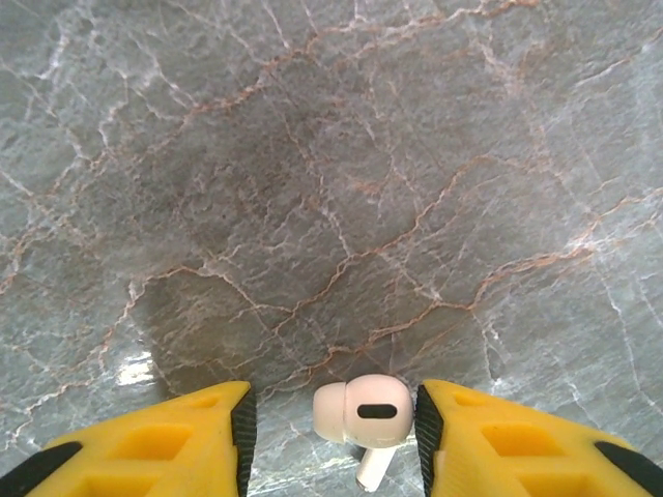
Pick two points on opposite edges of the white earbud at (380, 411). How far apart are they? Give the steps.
Physical size ~ 1.8 cm
Opposite edges: (343, 442), (408, 390)
Size in pixels = sqrt((408 - 343)**2 + (442 - 390)**2) = 83 px
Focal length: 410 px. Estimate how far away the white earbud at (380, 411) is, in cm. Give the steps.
Depth = focal length * physical size / size in pixels = 410 * 1.8 / 83 = 8.9 cm
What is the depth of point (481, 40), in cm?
7.6
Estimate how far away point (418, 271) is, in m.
0.089
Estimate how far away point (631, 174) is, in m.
0.088
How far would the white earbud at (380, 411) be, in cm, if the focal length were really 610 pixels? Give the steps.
Depth = focal length * physical size / size in pixels = 610 * 1.8 / 83 = 13.2 cm
